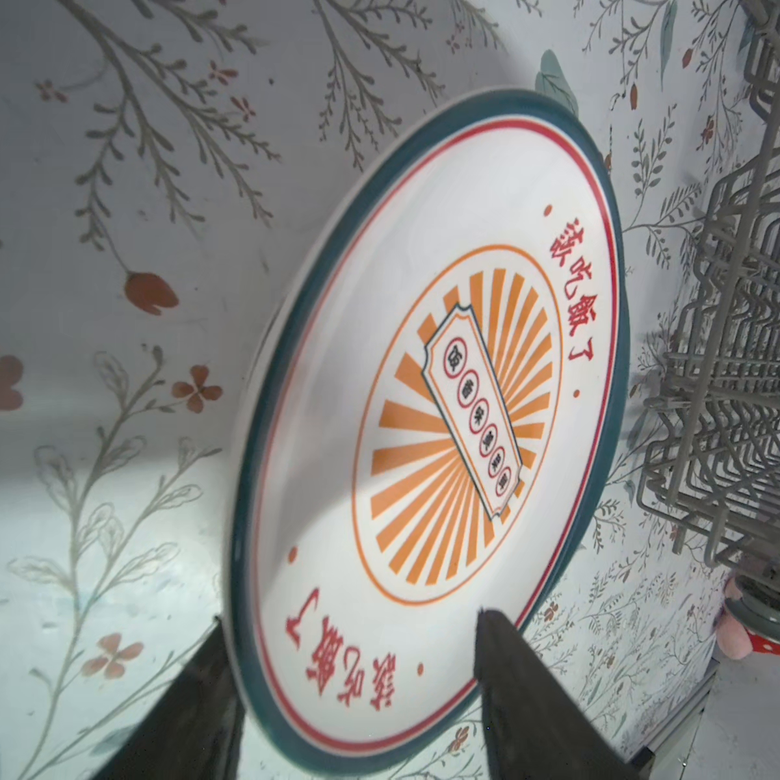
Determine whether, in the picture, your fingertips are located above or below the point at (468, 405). The fingertips appear below the point at (468, 405) in the picture.
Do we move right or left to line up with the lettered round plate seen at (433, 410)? Relative to the gripper, the lettered round plate is on the right.
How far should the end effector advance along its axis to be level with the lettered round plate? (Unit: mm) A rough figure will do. Projected onto the approach axis, the distance from the fingertips to the lettered round plate comes to 60 mm.
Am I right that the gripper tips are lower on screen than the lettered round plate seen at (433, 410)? Yes.
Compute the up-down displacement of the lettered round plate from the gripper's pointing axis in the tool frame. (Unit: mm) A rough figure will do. The vertical component of the lettered round plate's offset from the gripper axis, in the wrist image, is 18 mm up.
